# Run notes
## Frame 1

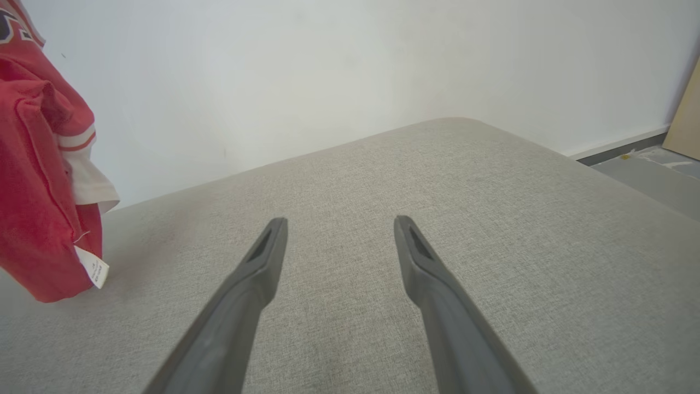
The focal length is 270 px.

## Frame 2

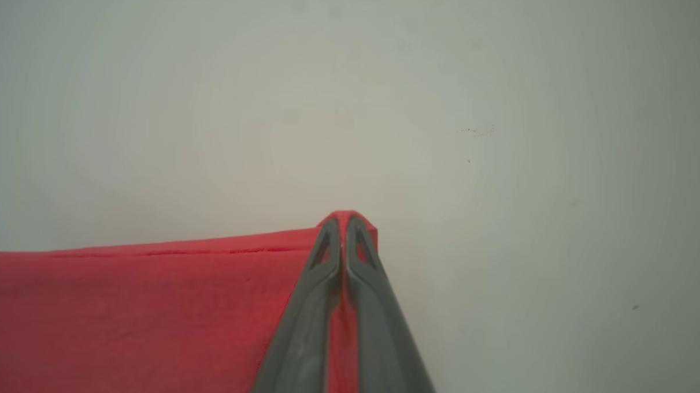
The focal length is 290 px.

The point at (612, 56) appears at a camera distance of 7.4 in.
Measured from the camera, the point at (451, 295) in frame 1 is 2.9 in away.
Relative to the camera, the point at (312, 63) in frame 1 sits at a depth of 20.8 in.
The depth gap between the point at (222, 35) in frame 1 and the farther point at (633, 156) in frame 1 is 12.0 in.
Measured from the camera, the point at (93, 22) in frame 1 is 16.9 in away.
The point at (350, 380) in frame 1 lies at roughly 6.2 in from the camera.
